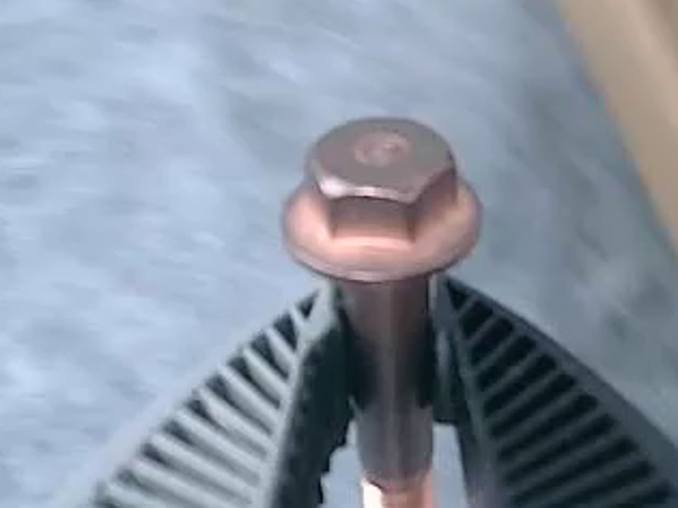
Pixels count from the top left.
**Question:** Work out how far the copper bolt @ (384, 242) is from point (457, 315).
**Answer:** 2.0 cm

**Question:** Could you estimate how far the copper bolt @ (384, 242) is from the camera?
**Answer:** 10.6 cm

**Question:** Point (672, 3) and point (500, 394): which of them is farther from the lens?
**Answer:** point (672, 3)

**Question:** Distance of point (500, 394) relative to point (336, 69)?
**Answer:** 13.5 cm

**Question:** Let me check the distance from point (676, 97) to point (672, 3).
**Answer:** 5.7 cm

**Question:** Let me know the depth of point (676, 97).
**Answer:** 17.6 cm

**Question:** camera-to-point (515, 136) minus camera-to-point (552, 394)?
**Answer:** 11.6 cm

**Question:** Can you estimate how far point (515, 136) is from point (552, 394)?
**Answer:** 12.5 cm

